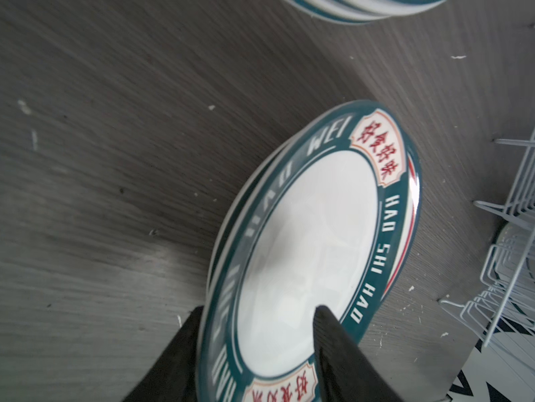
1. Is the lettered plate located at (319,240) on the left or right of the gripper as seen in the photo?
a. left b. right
b
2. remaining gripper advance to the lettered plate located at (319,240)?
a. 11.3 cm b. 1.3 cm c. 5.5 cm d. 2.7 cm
c
